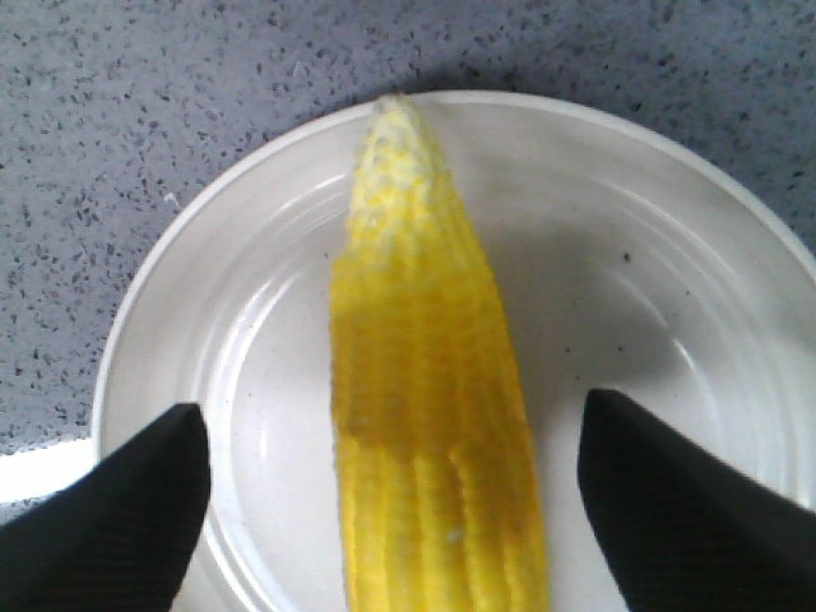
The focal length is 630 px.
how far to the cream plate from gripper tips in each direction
68 mm right, 10 mm up, 51 mm forward.
